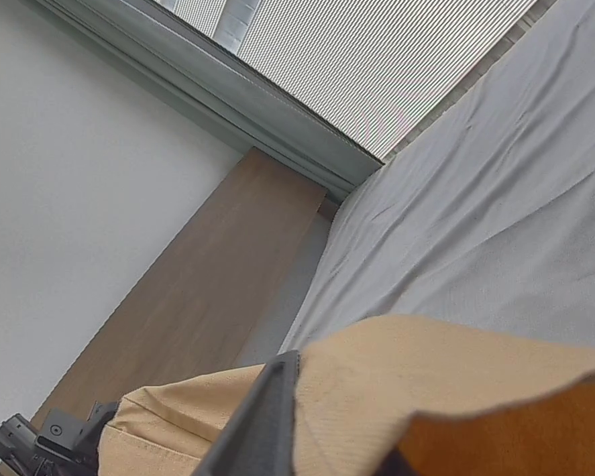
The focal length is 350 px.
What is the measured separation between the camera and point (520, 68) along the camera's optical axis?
0.690 m

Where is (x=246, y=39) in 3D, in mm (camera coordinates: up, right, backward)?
(821, -218, -1287)

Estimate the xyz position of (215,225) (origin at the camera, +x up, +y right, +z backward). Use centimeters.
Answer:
(4.1, -29.9, -125.6)

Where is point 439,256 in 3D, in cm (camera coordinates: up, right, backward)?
(-3.9, 26.2, -62.0)

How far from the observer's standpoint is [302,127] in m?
1.324

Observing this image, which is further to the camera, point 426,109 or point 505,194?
point 426,109

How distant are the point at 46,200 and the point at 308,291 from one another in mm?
966

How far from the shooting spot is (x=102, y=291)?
1.022 metres

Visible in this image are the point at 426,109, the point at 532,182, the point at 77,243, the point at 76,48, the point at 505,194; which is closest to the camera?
the point at 532,182

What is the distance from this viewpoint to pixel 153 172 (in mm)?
1298

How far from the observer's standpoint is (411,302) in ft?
2.050

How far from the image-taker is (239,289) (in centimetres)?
117.6

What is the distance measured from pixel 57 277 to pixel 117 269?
0.195 meters

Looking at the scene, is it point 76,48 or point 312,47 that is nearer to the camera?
point 312,47

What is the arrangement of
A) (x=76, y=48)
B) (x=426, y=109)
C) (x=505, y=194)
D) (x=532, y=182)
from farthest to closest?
1. (x=76, y=48)
2. (x=426, y=109)
3. (x=505, y=194)
4. (x=532, y=182)

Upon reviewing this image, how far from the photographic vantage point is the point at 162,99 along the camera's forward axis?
1467 millimetres

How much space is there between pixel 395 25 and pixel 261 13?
535mm

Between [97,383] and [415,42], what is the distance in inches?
57.47

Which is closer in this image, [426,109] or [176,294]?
[176,294]

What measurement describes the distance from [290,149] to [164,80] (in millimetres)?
640

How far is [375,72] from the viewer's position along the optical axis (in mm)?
1179

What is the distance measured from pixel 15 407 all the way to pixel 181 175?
0.987 metres

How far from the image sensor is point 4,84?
1.125 meters
